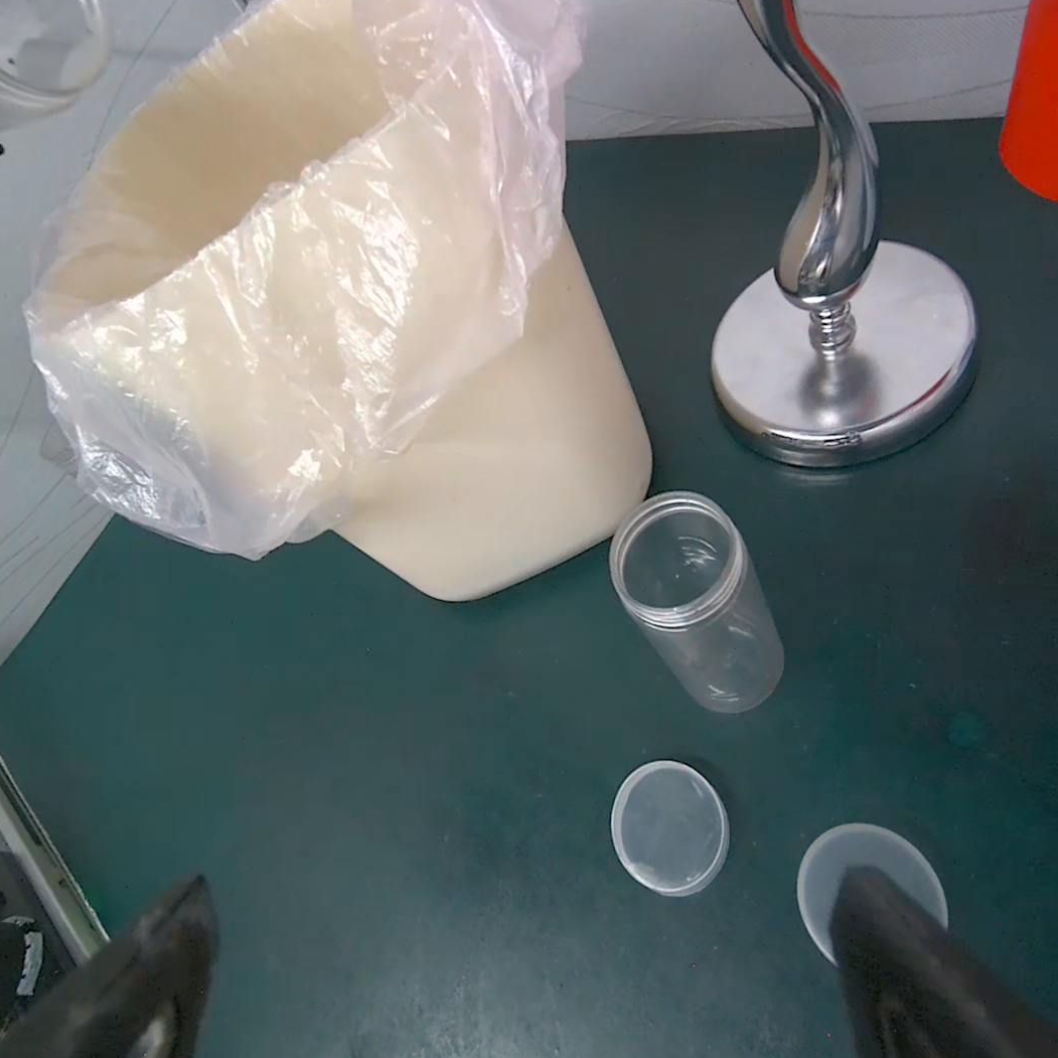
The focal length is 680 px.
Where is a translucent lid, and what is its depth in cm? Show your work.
Pixel: (671, 822)
Edge pixels: (612, 828), (728, 828)
Size in the image = 728 - 612 = 116 px
Real size ~ 5.6 cm
Distance from the camera = focal length * real size / size in the image = 680 * 5.6 / 116 = 32.8 cm
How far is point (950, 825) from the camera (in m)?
0.289
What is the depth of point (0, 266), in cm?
60.8
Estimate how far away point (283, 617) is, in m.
0.523
